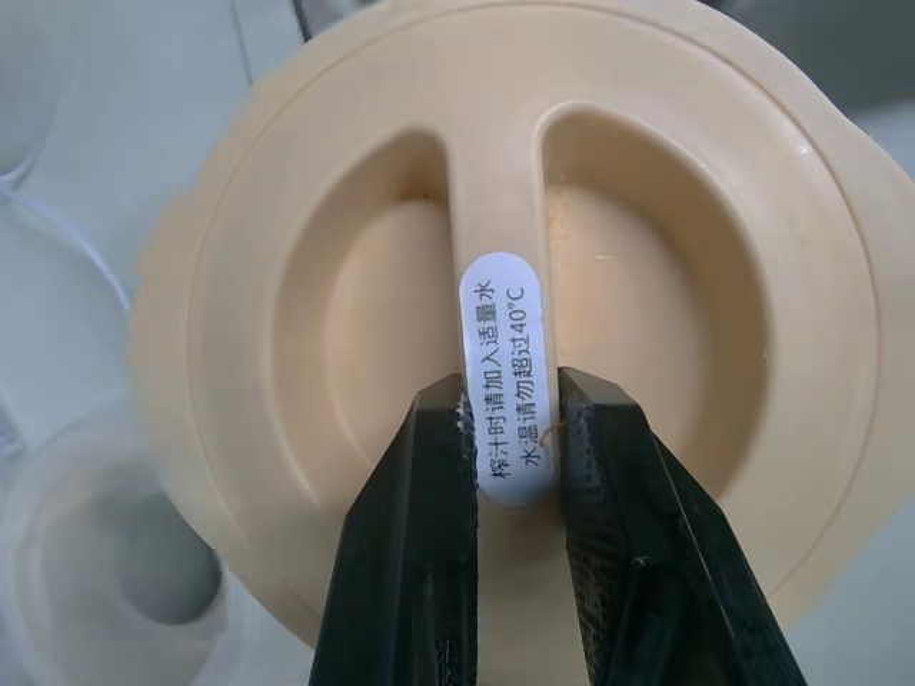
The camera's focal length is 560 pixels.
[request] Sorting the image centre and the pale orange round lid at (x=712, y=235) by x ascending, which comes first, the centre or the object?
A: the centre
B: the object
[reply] A
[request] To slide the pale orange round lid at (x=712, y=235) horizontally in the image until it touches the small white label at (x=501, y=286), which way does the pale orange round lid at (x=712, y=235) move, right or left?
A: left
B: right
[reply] A
